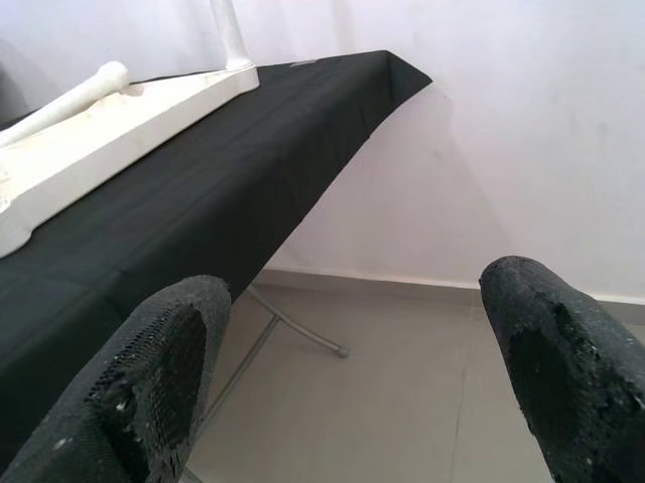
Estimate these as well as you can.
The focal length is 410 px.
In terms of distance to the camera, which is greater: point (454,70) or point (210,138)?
The more distant is point (454,70).
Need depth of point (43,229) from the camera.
15.9 inches, roughly.
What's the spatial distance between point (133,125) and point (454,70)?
That's roughly 21.9 inches.
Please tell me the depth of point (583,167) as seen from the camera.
30.1 inches from the camera.
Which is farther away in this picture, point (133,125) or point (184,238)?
Point (133,125), it's more distant.
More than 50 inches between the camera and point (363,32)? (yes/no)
No
